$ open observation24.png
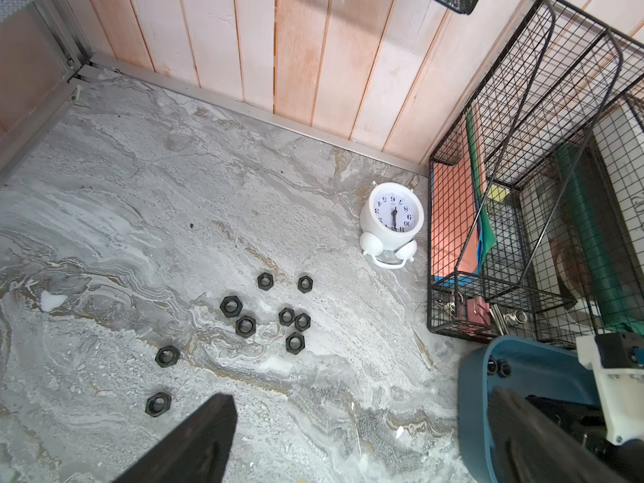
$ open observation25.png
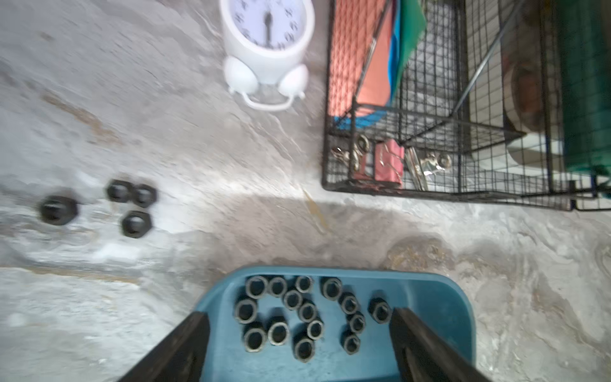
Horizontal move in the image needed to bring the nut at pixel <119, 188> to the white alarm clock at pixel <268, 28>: right.
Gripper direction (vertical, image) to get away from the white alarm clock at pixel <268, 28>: down.
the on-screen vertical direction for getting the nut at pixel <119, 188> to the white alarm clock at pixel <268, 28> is up
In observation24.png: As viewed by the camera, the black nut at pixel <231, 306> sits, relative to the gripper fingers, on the left.
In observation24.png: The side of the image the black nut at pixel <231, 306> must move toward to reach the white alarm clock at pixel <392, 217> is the right.
